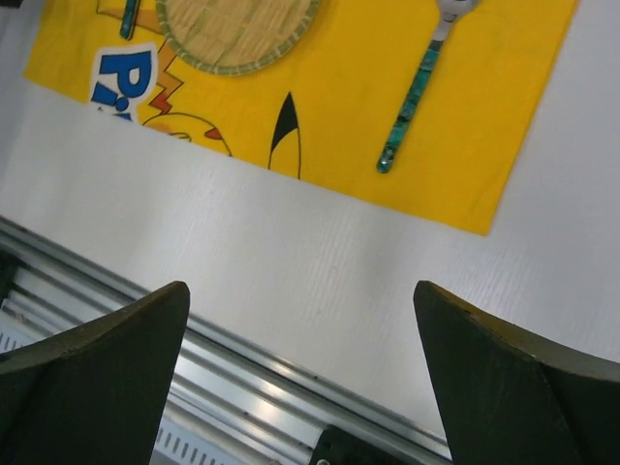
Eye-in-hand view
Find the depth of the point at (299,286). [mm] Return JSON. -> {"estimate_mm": 373}
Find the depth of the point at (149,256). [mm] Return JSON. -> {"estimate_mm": 414}
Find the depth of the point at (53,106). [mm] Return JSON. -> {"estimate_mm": 444}
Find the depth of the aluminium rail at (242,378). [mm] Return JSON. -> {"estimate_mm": 387}
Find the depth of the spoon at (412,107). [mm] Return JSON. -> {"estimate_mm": 340}
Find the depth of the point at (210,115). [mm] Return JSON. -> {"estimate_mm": 394}
